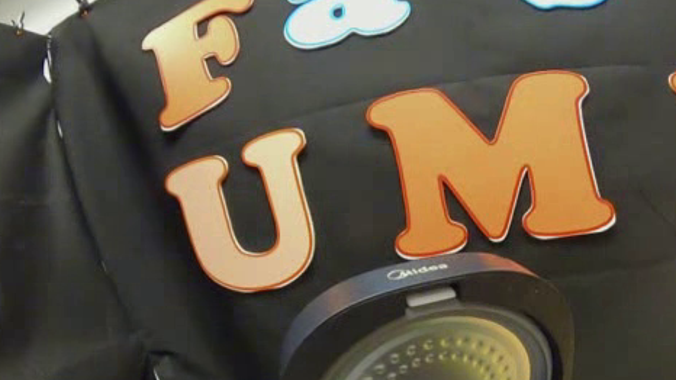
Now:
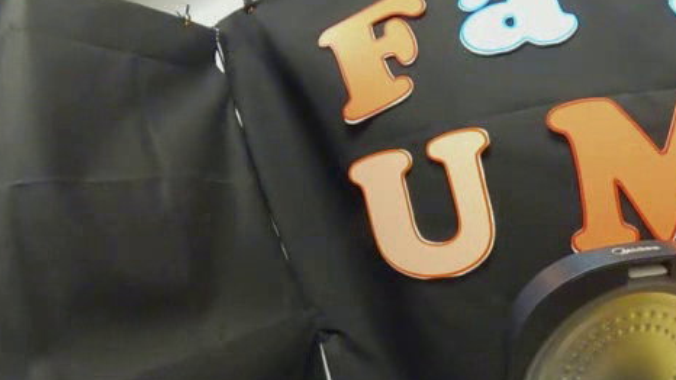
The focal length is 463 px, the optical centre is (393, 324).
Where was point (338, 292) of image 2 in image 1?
[166, 309]
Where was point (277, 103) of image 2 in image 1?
[100, 113]
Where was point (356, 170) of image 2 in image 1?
[172, 180]
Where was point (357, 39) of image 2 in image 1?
[180, 40]
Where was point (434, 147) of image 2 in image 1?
[249, 151]
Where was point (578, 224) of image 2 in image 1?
[401, 224]
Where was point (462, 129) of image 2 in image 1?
[277, 131]
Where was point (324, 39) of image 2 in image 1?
[147, 42]
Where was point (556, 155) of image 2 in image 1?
[376, 153]
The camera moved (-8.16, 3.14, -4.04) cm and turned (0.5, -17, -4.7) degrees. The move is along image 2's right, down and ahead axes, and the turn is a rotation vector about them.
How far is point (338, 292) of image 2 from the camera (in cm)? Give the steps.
In image 1: (166, 309)
Lens distortion: too large to triangulate
Depth ≈ 112.1 cm
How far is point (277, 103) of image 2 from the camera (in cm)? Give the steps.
In image 1: (100, 113)
Lens distortion: too large to triangulate
Depth ≈ 101.1 cm
